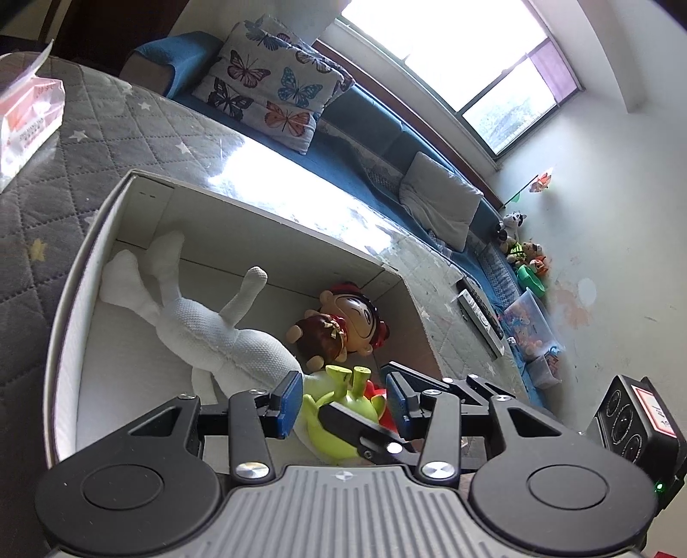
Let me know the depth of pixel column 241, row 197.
The depth is 34.4 centimeters.
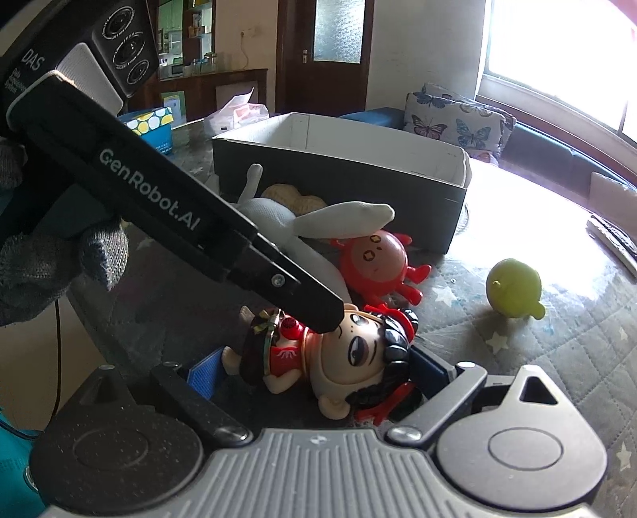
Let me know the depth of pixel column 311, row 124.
The depth is 43.1 centimeters.
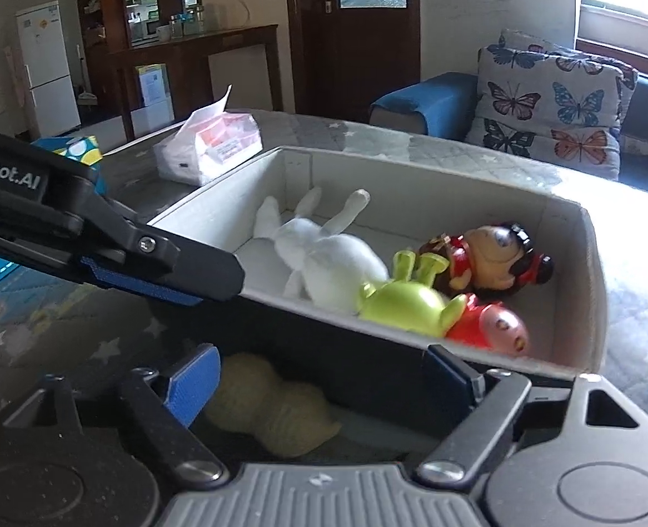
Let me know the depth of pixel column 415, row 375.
The depth is 18.1 centimeters.
